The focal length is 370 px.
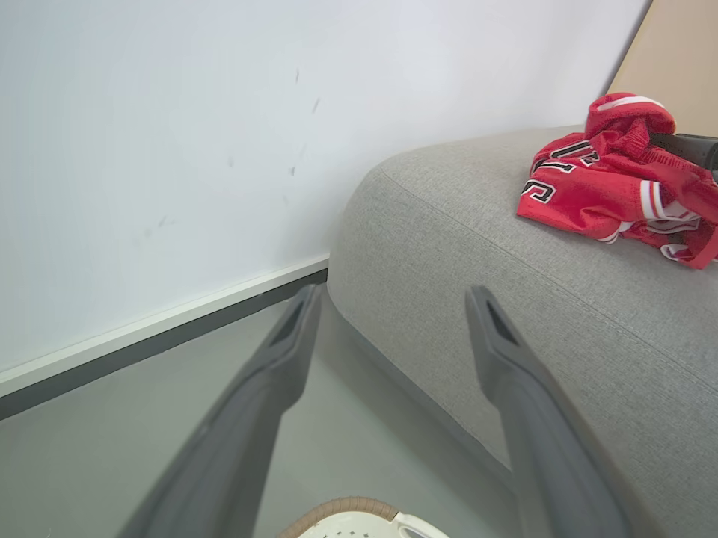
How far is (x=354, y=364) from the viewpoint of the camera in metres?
0.61

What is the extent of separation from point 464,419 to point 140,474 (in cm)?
39.8

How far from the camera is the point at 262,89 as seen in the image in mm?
452

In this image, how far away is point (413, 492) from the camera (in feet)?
1.52

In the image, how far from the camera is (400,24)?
524mm

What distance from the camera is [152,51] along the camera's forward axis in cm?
36.3

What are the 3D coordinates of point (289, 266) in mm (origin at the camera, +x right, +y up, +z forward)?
(-120, 4, 653)

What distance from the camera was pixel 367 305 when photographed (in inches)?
18.92

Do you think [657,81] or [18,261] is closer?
[18,261]

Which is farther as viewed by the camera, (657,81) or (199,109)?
(657,81)

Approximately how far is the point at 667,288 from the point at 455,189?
0.23 m

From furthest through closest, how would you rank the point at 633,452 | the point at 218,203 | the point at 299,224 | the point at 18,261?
the point at 299,224 > the point at 218,203 > the point at 18,261 > the point at 633,452

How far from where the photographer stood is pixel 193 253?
20.30 inches

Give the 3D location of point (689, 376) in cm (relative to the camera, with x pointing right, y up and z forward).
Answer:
(27.6, -8.9, 26.6)

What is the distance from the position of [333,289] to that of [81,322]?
1.034ft

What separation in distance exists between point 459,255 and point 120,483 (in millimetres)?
477

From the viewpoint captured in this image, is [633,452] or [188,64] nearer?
[633,452]

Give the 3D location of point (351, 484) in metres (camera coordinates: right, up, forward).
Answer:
(-0.009, -0.286, 0.464)

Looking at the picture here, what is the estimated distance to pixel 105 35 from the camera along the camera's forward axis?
33.4 centimetres

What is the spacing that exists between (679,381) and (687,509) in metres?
0.11

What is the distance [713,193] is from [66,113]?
2.003 ft

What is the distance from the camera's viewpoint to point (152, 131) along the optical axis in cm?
40.2

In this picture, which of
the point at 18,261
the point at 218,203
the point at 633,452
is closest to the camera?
the point at 633,452
